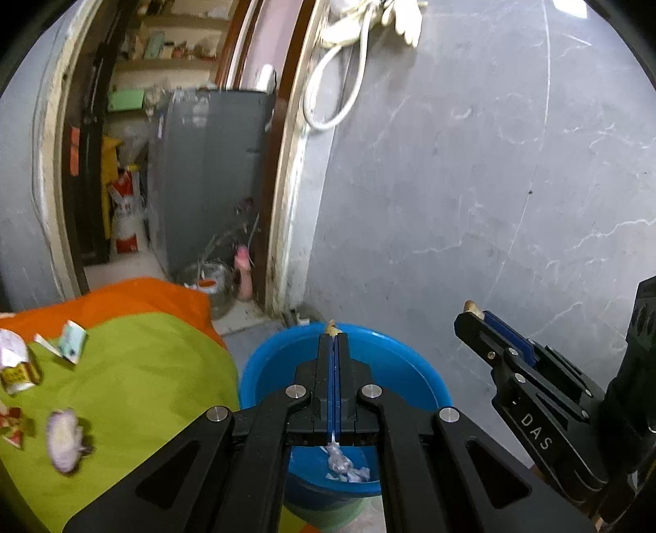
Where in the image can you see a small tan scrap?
[330, 327]

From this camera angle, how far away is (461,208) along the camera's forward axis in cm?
48.9

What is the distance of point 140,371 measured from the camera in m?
0.14

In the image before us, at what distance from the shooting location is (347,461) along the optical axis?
38.8 cm

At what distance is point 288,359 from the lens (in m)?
0.35

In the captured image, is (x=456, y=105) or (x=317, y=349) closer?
(x=317, y=349)

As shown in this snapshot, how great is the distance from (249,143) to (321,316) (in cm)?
77.7

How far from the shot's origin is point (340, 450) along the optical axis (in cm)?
41.3

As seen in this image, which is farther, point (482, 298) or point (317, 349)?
point (482, 298)

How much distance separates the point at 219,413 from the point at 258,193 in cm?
109.1

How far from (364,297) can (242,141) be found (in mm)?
789

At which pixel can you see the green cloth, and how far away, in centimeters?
(144, 381), 12.9 centimeters

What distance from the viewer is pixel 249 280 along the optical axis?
0.99 m

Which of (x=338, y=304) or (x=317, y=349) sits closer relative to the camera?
(x=317, y=349)

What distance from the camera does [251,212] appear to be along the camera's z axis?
101.5cm

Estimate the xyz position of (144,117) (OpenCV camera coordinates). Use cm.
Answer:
(-114.3, -98.3, 99.0)

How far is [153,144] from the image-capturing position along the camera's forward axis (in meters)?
0.83

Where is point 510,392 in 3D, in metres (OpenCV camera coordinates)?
(0.081, 0.052, 0.082)

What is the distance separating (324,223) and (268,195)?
212 mm

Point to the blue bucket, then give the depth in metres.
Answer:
(427,381), 0.321 metres
